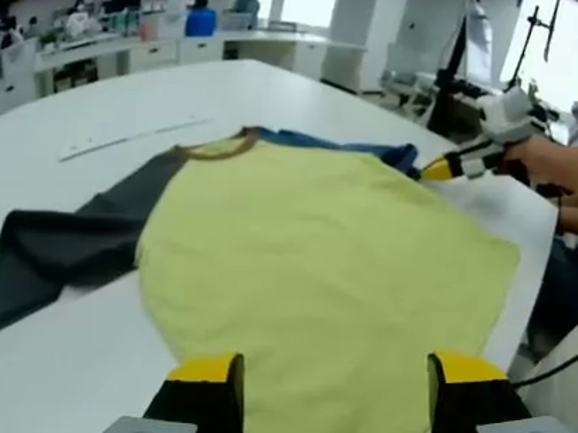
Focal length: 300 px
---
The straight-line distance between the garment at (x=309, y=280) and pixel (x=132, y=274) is 15.3 cm.
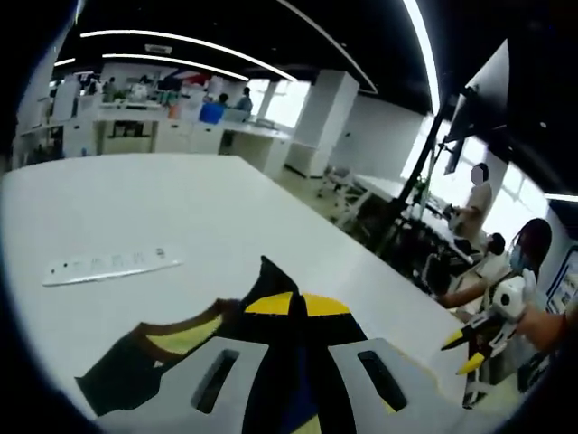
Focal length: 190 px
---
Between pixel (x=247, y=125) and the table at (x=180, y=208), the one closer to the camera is the table at (x=180, y=208).
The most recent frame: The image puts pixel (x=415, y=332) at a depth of 27.6 cm.
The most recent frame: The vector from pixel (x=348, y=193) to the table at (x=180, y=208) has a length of 227.2 cm.
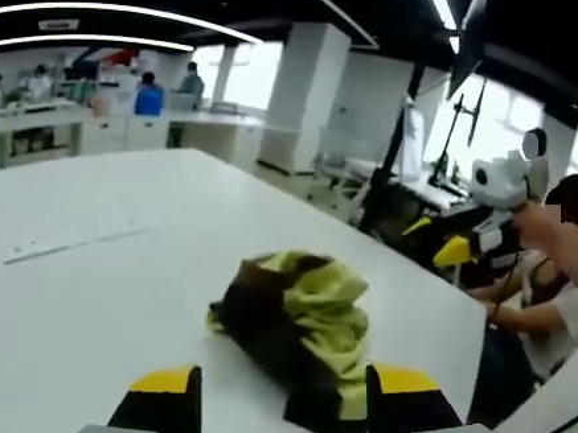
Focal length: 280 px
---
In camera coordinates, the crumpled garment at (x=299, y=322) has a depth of 26.5 cm.
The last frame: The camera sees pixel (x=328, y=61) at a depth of 385.0 cm.
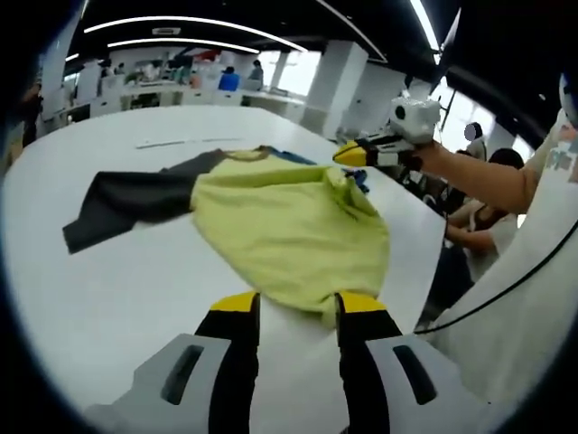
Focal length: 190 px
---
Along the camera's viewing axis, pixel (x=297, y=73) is 437.5 cm out.
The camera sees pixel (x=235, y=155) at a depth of 38.9 cm.
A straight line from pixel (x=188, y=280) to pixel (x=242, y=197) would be 14.9 cm long.
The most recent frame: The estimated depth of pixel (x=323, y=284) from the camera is 19.7 cm.
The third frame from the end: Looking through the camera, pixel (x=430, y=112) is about 300.3 cm away.
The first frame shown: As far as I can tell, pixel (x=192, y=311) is 21.0 cm from the camera.
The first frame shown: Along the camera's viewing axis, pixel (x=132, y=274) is 23.2 cm out.
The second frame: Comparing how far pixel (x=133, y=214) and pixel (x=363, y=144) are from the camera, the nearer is pixel (x=133, y=214).
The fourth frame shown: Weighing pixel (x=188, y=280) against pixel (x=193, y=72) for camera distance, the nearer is pixel (x=188, y=280).
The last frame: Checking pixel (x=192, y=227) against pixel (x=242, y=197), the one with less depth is pixel (x=192, y=227).
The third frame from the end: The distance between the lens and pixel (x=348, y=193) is 243.5 cm.
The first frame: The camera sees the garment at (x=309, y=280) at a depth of 24.7 cm.
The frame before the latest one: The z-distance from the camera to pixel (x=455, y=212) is 34.1 cm.
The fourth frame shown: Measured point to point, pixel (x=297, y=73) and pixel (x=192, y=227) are 574.2 cm apart.
